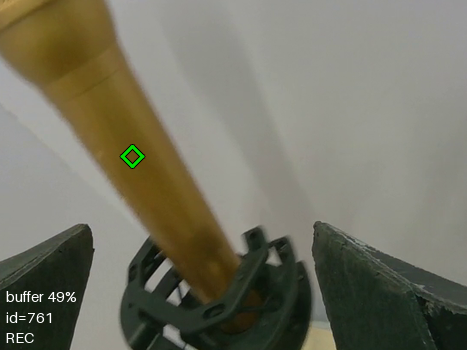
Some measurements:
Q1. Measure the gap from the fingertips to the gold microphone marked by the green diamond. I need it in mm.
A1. 46 mm

